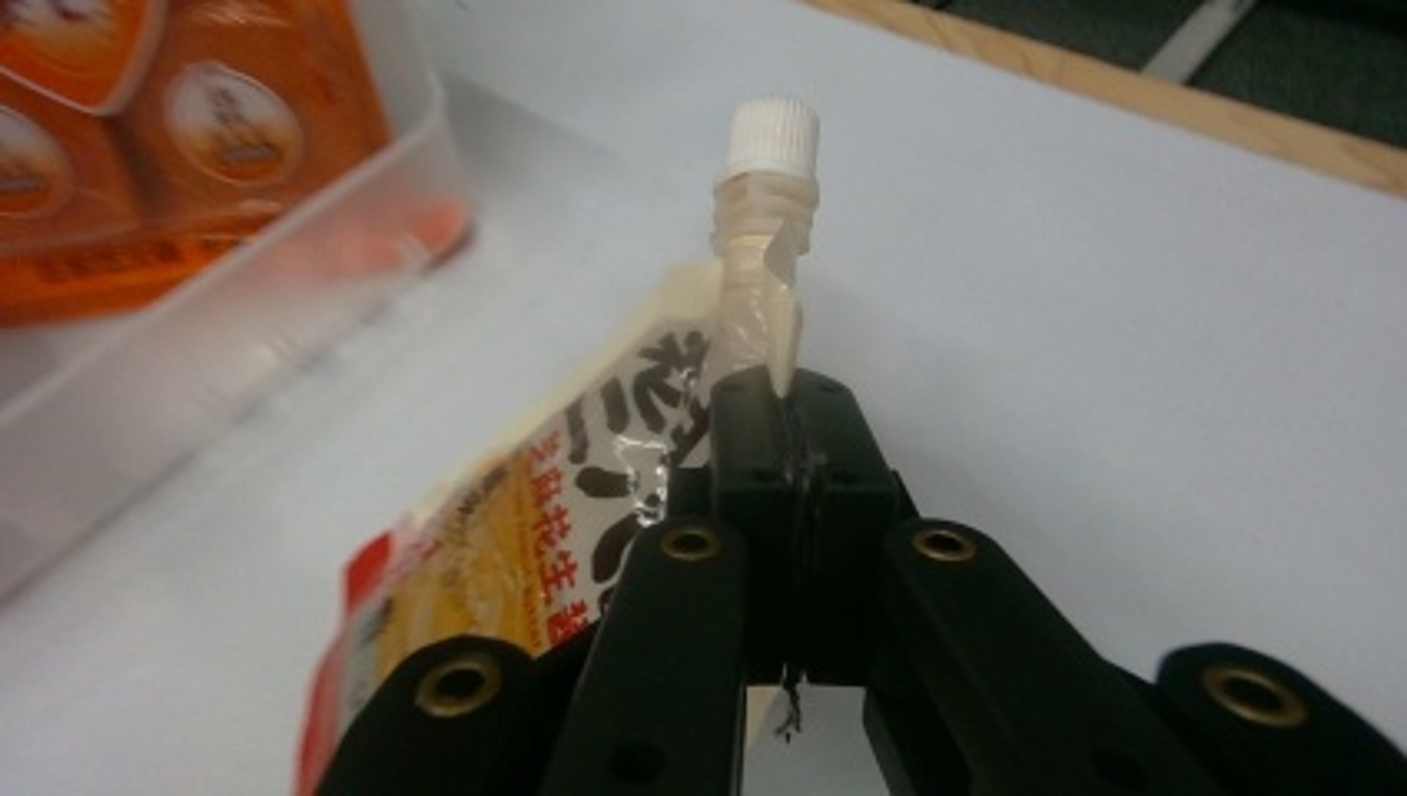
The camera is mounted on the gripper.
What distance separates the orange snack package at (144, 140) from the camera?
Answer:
22.2 centimeters
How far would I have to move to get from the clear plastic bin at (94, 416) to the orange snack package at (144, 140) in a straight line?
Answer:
9.3 centimeters
